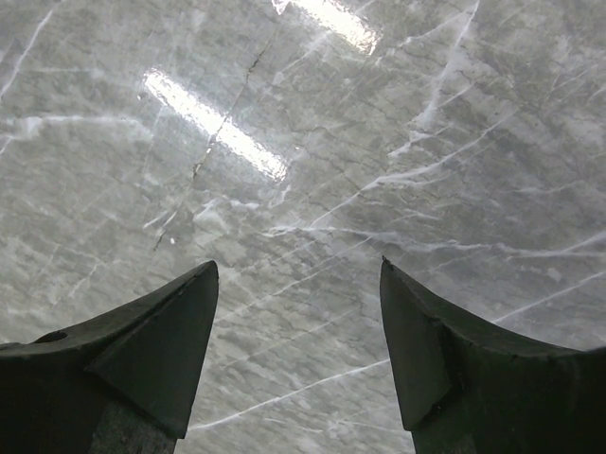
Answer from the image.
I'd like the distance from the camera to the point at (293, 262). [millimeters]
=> 235 millimeters
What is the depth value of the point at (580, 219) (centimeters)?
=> 18.8 centimeters
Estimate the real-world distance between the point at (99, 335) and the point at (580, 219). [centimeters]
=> 21.5 centimeters
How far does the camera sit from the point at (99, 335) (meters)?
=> 0.077 meters
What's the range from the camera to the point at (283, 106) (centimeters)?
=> 20.4 centimeters
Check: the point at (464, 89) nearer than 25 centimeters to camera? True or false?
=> True
